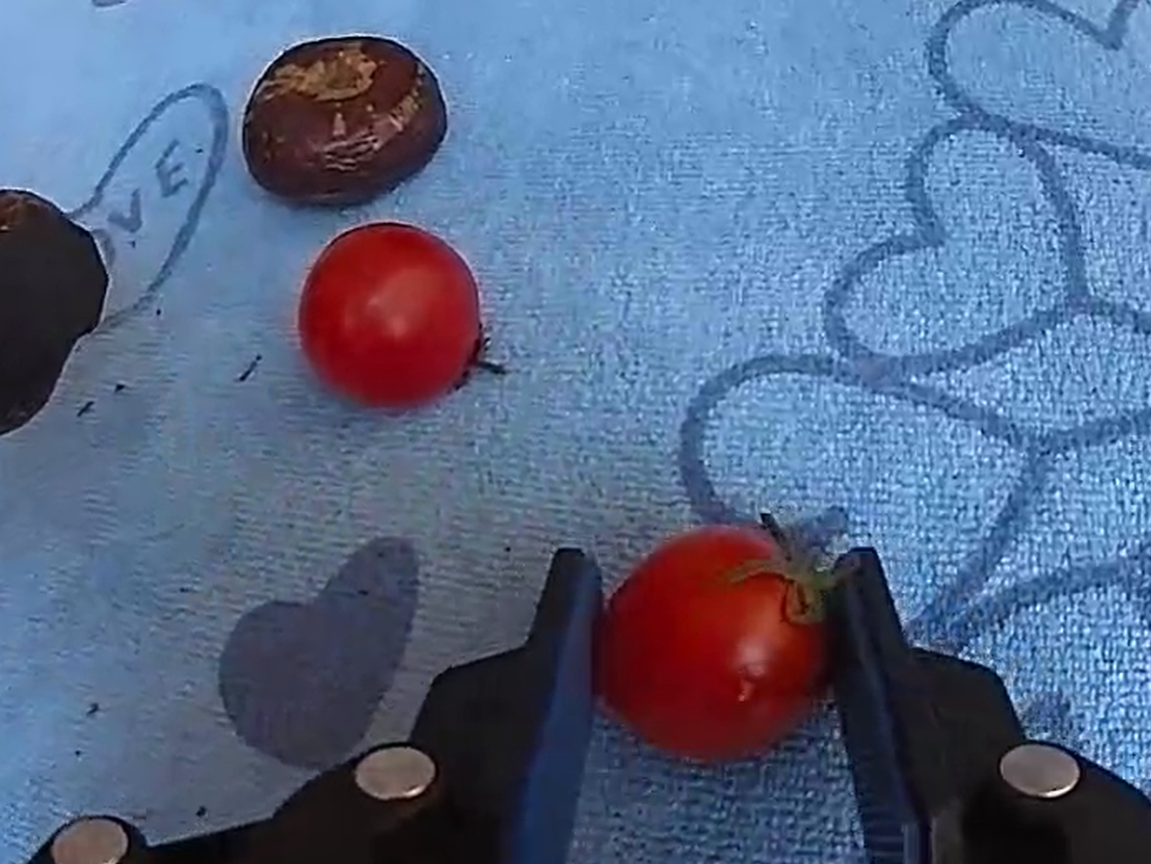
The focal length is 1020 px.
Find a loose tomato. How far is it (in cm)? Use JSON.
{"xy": [387, 314], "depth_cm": 14.6}
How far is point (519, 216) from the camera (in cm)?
18.5
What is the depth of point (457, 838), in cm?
7.2
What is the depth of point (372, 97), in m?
0.186
